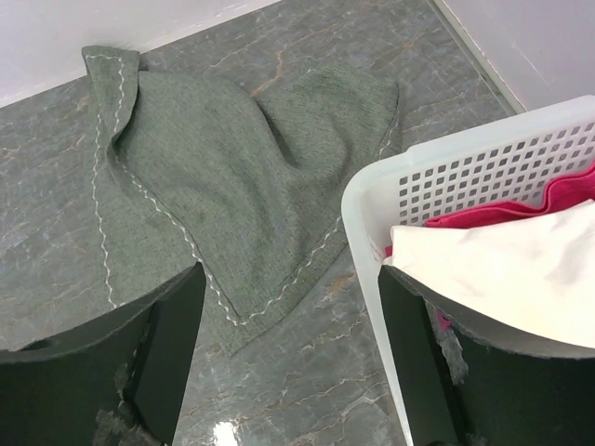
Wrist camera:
How far is the point at (90, 251) from where the picture was taken? Answer in m. Format: JSON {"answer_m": 0.42}
How far is the point at (475, 172) from where the picture was taken? Answer in m. Format: JSON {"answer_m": 0.29}
How far is the point at (140, 413) from where the picture was taken? Answer in m. Format: JSON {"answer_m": 0.09}
How far is the point at (248, 203) from where the picture was taken? Answer in m. Format: JSON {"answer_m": 0.40}
How far is the point at (195, 218) from where the picture was taken? Answer in m. Format: JSON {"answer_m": 0.41}
How far is the point at (280, 31) from where the picture was taken? Answer in m. Format: JSON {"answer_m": 0.51}
Tell me the distance from the viewpoint to the point at (451, 239). Answer in m. Format: JSON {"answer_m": 0.29}
Length of the straight line joining the point at (248, 203) and the point at (475, 172)? Answer in m. Format: JSON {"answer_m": 0.23}
